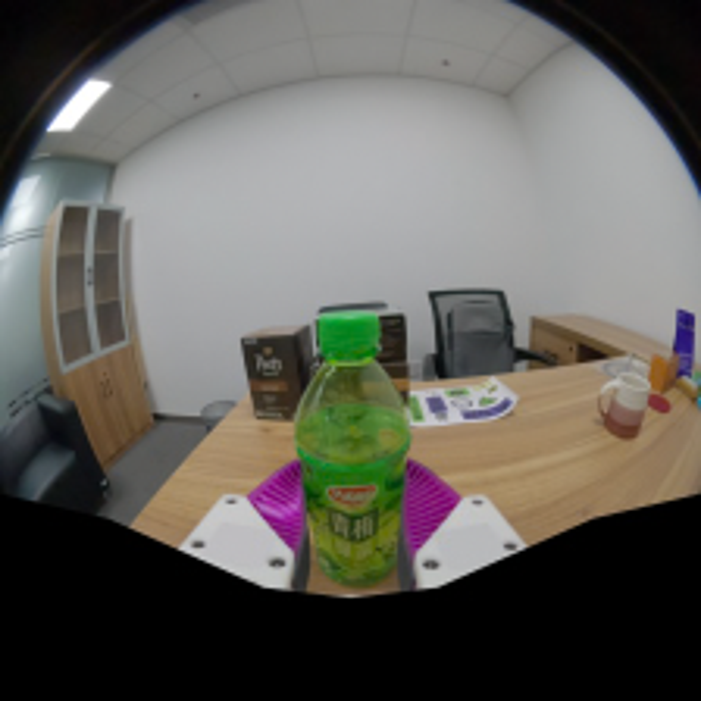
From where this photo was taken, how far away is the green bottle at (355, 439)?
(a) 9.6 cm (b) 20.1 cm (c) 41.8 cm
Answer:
a
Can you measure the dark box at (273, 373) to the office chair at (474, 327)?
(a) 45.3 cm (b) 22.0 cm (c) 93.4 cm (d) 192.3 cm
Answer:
c
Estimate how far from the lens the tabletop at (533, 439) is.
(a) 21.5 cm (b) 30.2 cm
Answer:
b
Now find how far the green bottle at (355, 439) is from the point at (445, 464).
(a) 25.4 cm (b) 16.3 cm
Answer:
a
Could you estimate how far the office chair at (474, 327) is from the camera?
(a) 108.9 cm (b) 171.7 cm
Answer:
a
